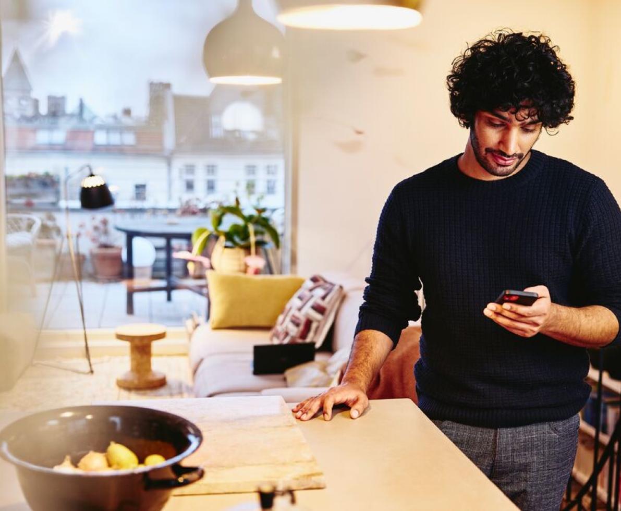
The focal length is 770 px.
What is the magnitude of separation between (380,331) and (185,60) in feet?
11.1

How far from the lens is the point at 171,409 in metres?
1.18

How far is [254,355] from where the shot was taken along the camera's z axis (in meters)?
3.16

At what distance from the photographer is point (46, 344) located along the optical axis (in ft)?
4.21

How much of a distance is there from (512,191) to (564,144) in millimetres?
3136

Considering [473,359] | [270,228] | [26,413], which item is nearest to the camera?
[26,413]

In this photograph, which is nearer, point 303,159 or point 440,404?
point 440,404

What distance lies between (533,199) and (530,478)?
50 centimetres

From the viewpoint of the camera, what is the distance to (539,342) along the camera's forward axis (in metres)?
1.39

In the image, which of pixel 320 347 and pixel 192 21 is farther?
pixel 192 21

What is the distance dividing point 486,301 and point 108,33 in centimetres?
354

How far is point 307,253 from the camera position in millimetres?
4473

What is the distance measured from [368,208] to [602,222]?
307 cm

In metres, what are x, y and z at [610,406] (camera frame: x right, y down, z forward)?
(1.21, 0.61, 3.10)

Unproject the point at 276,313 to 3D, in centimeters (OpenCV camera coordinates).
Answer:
(-18, 30, 398)

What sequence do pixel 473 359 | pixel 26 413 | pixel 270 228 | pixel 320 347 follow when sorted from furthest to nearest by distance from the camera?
pixel 270 228, pixel 320 347, pixel 473 359, pixel 26 413

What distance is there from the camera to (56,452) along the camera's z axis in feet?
2.50

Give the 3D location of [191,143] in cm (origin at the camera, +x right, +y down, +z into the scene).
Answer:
(-72, -67, 462)

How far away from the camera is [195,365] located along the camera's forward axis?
3.69 metres

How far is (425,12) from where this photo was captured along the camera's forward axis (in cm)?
418

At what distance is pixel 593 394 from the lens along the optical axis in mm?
3170

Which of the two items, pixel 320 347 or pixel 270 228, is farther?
pixel 270 228

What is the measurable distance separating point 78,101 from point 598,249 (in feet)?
12.1
